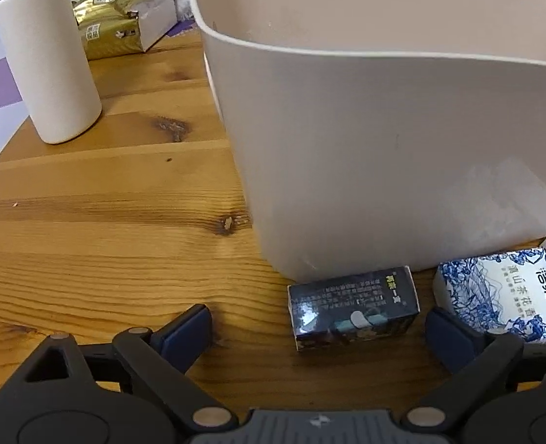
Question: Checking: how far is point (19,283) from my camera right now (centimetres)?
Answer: 18.2 cm

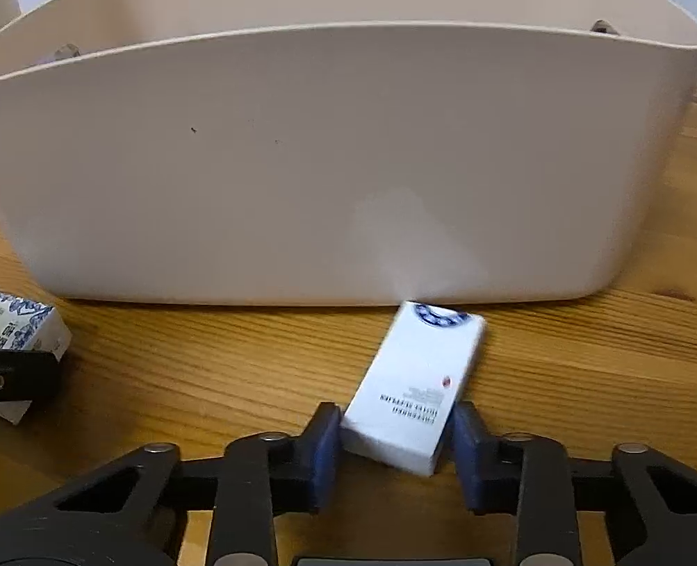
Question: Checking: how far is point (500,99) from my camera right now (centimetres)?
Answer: 12.7 cm

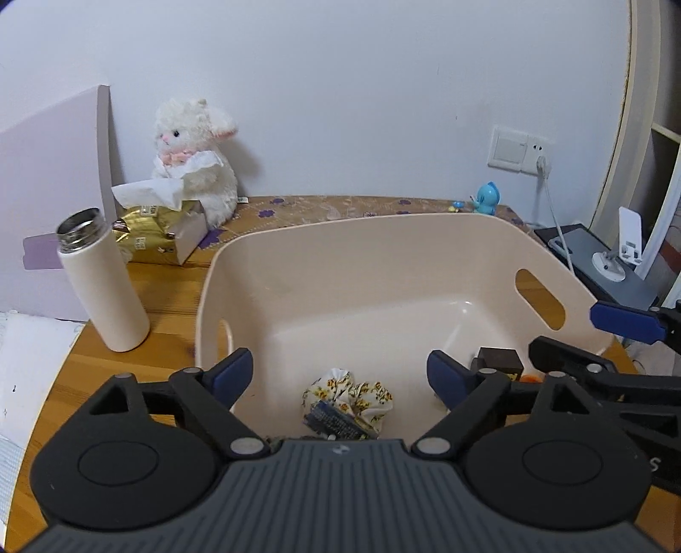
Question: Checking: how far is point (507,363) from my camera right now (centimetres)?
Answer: 25.6 cm

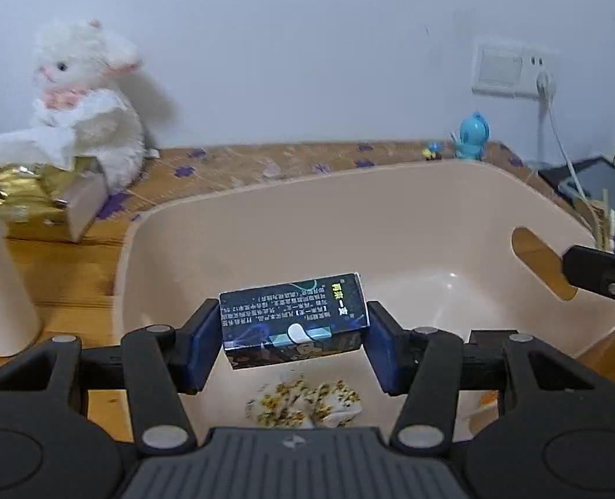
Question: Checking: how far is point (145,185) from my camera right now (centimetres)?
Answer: 53.9 cm

